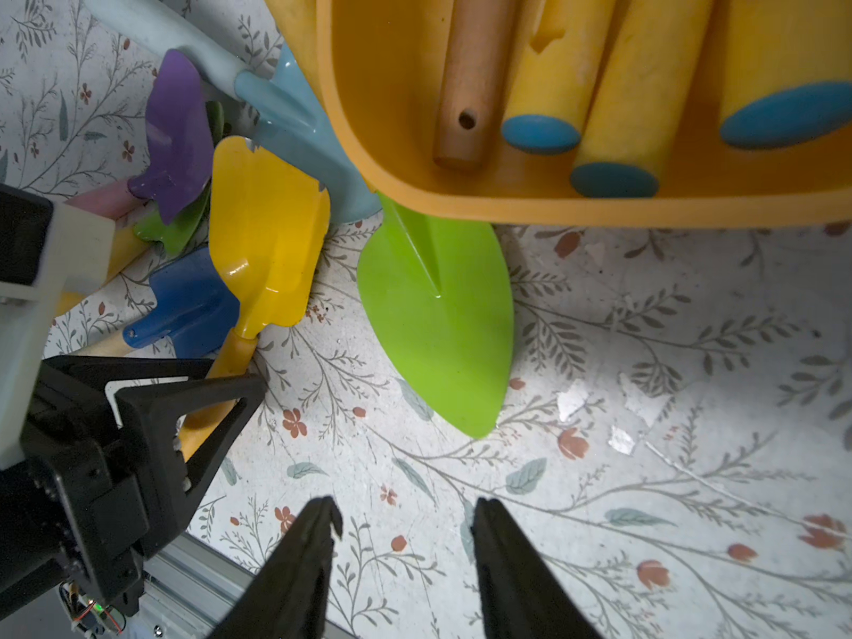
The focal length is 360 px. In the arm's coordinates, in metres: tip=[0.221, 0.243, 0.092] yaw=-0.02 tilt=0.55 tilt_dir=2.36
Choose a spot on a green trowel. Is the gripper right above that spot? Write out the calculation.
Green trowel: at (437, 321)
Where the gripper would land: (477, 416)
Offset right in the image ≈ -0.021 m
Offset up in the image ≈ 0.040 m
Image right, in the arm's axes = (cos(yaw), sin(yaw)) = (cos(-0.02), sin(-0.02)) = (1.000, -0.020)
Image up, in the arm's axes = (-sin(yaw), cos(yaw)) = (0.020, 1.000)
Move = offset right · image right + offset up · image up = -0.021 · (1.000, -0.020) + 0.040 · (0.020, 1.000) = (-0.020, 0.040) m
New position = tip + move = (0.221, 0.243) + (-0.020, 0.040) = (0.201, 0.283) m
Length of the move = √((-0.020)² + 0.040²) = 0.045 m
Lined up (within 0.02 m)? 0.045 ≥ 0.02, so no
